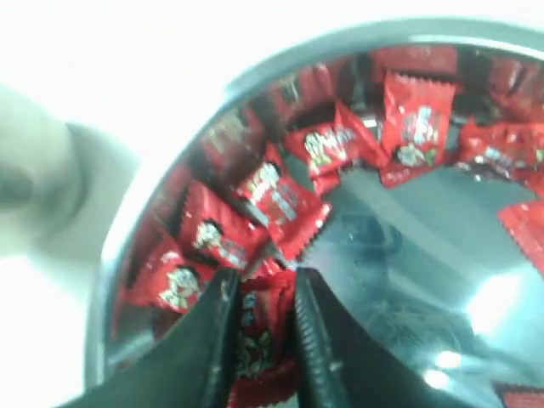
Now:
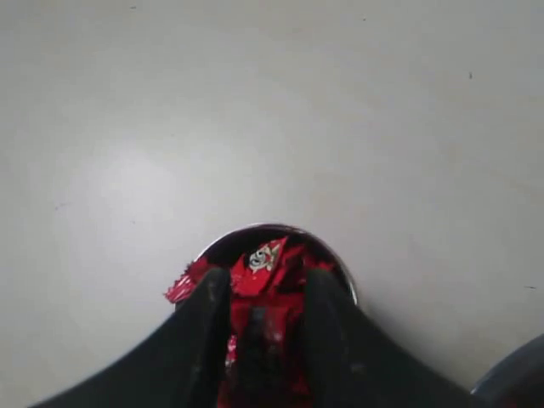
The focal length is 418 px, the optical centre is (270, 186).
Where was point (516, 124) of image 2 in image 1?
out of view
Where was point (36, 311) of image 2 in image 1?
out of view
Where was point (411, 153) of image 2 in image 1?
out of view
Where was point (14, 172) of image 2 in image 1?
out of view
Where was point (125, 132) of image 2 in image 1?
out of view
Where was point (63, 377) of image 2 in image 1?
out of view
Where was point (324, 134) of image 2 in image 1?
out of view
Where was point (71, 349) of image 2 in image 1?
out of view
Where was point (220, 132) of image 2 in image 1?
out of view
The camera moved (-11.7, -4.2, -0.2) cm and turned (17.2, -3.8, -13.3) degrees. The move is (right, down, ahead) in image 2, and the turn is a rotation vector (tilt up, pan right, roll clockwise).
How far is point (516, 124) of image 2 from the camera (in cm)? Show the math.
In image 1: out of view, so can't triangulate
Depth ≈ 23.9 cm
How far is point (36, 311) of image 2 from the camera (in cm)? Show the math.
In image 1: out of view, so can't triangulate
Depth ≈ 26.0 cm
